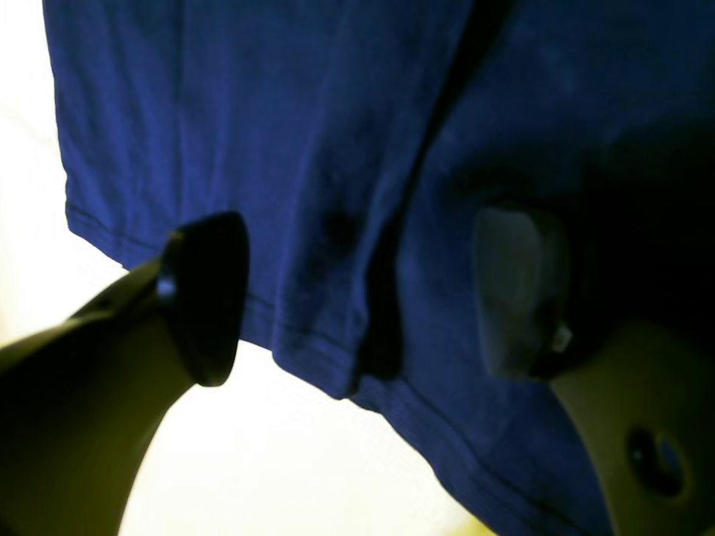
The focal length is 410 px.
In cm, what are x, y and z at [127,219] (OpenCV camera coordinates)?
(-13.0, -2.8, 23.4)

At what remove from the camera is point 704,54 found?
8.5cm

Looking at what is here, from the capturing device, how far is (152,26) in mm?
180

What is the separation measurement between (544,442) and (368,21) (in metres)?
0.127

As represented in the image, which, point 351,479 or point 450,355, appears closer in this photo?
point 450,355

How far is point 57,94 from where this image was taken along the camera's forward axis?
242 mm

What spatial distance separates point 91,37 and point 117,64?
24mm

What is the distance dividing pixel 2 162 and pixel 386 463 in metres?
0.370

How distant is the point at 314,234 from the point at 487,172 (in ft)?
0.189

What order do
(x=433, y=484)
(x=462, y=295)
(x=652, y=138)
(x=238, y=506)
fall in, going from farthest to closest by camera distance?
(x=238, y=506)
(x=433, y=484)
(x=462, y=295)
(x=652, y=138)

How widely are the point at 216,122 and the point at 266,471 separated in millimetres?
191

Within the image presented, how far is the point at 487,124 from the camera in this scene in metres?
0.098

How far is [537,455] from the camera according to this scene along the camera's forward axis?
11.3cm

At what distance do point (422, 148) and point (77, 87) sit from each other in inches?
8.62

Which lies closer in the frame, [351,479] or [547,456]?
[547,456]

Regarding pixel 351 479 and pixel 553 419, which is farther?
pixel 351 479

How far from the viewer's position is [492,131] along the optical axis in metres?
0.097

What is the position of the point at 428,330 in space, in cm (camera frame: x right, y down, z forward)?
(2.2, 1.9, 12.4)

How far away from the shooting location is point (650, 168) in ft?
0.272

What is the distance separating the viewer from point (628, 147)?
84mm

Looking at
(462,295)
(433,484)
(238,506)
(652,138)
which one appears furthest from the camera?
(238,506)

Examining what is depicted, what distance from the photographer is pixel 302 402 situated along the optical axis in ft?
0.648

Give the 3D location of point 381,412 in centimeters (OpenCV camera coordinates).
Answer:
(0.9, 5.2, 14.6)
